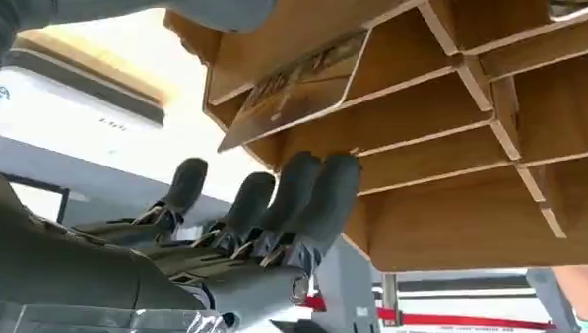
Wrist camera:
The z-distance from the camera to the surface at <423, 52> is 14.5 cm.
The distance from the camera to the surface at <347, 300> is 144.4 cm.
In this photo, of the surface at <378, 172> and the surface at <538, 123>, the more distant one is the surface at <378, 172>.
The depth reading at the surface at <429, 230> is 22.2 cm.
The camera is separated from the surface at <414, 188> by 23.8 cm.
